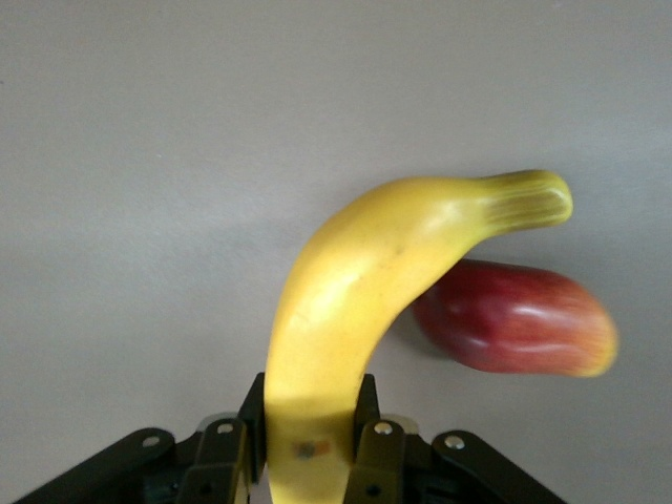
1. What distance is point x=322, y=482 from the camera at?
[a] 283 mm
[b] 130 mm
[c] 615 mm
[b] 130 mm
2. If you stretched a string from point x=480, y=214 straight to point x=322, y=482, how long would it be?
[a] 14 mm
[b] 51 mm
[c] 97 mm
[d] 27 mm
[c] 97 mm
3. Could you estimate how far point x=526, y=431 is from the camera?
[a] 149 mm
[b] 282 mm
[b] 282 mm
